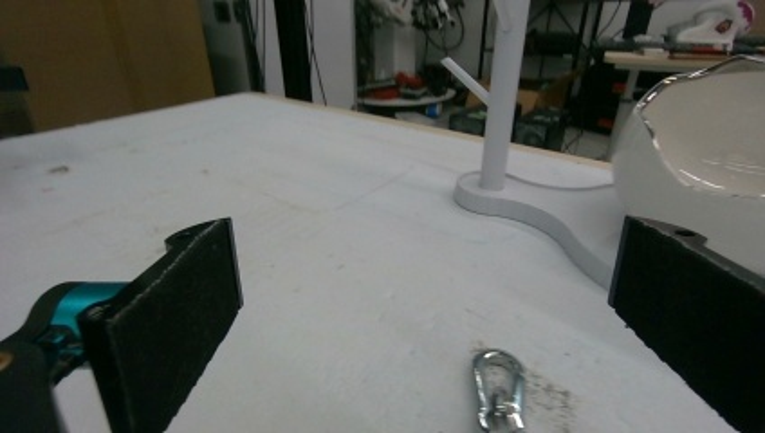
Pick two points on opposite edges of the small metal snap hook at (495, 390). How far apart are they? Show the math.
Actual size ≈ 2.0 cm
Edge pixels: (477, 390), (524, 390)
Size in pixels = 524 - 477 = 47 px
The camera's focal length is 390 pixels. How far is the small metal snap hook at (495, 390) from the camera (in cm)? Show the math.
Depth = focal length × actual size / size in pixels = 390 × 2.0 / 47 = 16.6 cm
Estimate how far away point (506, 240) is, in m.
0.28
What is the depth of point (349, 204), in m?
0.33
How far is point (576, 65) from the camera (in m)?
2.56
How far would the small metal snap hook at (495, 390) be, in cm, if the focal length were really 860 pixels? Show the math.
Depth = focal length × actual size / size in pixels = 860 × 2.0 / 47 = 36.6 cm
